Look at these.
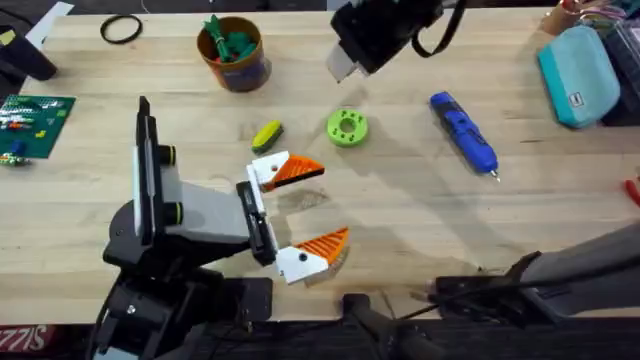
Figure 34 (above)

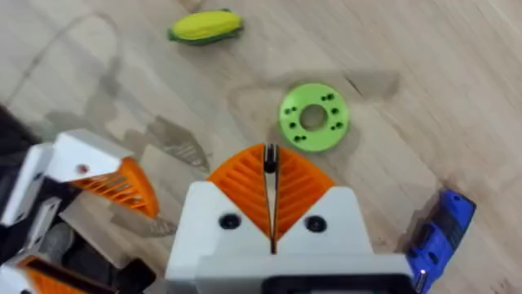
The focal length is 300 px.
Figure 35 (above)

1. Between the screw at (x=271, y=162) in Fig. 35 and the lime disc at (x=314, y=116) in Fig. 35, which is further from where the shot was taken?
The lime disc is the farther one.
